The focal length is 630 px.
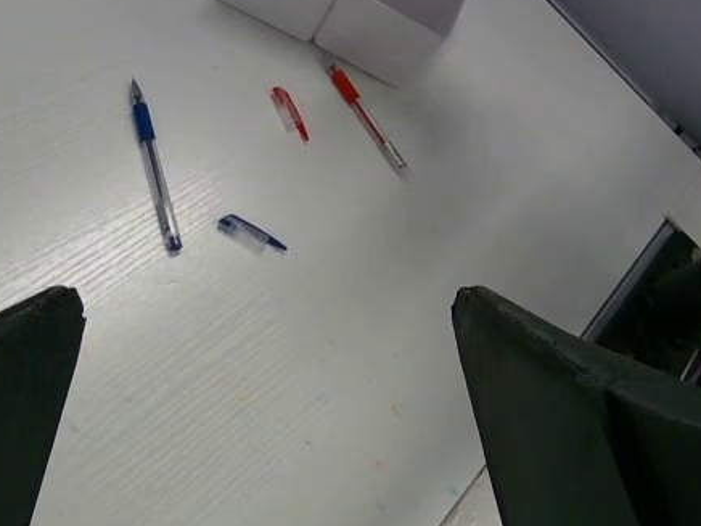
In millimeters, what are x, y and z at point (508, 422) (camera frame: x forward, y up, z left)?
(121, -29, -29)

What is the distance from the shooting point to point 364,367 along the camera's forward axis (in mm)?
432

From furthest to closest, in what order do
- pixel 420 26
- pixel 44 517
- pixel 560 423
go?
pixel 420 26 > pixel 44 517 > pixel 560 423

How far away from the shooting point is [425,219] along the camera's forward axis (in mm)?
509

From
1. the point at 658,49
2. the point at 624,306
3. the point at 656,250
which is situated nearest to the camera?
the point at 624,306

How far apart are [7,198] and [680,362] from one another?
53.9 centimetres

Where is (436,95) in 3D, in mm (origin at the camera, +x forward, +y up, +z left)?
(575, 153, -78)

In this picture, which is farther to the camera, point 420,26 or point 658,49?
point 658,49

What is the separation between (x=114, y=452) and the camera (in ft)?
1.115

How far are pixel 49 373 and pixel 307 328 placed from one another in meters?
0.300

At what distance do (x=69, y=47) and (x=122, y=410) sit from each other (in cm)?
26.0

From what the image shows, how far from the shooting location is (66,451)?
1.080 feet

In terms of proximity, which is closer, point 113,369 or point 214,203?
point 113,369

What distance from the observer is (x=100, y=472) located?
1.092 ft

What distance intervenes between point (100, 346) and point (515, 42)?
523 millimetres

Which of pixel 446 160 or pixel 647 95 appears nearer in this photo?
pixel 446 160

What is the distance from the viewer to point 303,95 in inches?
19.88

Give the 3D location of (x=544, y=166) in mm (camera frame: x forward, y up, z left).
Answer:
(600, 90, -179)

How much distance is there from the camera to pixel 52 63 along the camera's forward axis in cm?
41.6

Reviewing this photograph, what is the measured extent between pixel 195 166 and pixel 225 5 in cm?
16.4

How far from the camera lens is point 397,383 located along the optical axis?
1.437 ft

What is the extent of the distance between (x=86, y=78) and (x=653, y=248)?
1.711ft

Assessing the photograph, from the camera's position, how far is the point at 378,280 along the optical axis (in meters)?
0.465
